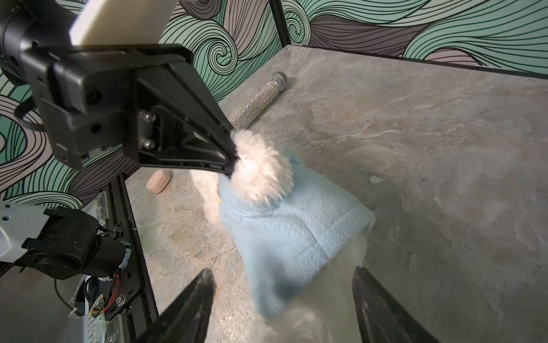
In gripper-forward terms, how far away is the blue garment at (290, 231) from the tips (cm)? Answer: 2.9 cm
After a 8 cm push forward along its pointing axis, is the end effector still shy of the white paw at (260, 173)? Answer: No
From the jaws, how far left or right is the white paw at (260, 173) (cm)? Answer: Left 1.1 cm
Which direction along the image's vertical axis must the gripper shift to point at the white paw at (260, 173)? Answer: Up
sideways move needed to align with the blue garment at (290, 231) (cm)? Answer: Right 0.7 cm
